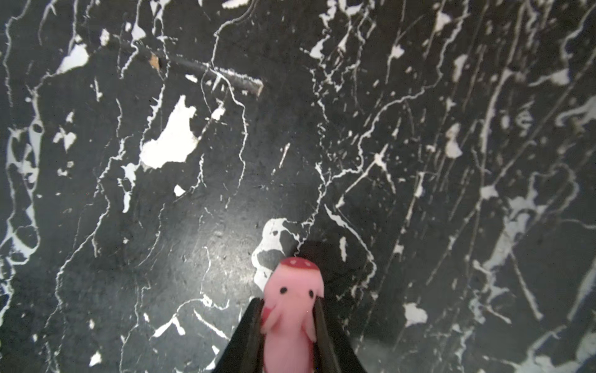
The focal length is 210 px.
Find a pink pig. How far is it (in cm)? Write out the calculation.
Location: (295, 284)
Opposite edges: (262, 313), (313, 318)
Span in the image = √((313 - 262)² + (318 - 313)²) = 51 px
Physical span ≈ 1.9 cm
Depth = focal length × physical span / span in the image = 210 × 1.9 / 51 = 7.8 cm
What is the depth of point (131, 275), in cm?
11.8
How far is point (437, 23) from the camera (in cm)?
9.5
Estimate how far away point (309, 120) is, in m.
0.10
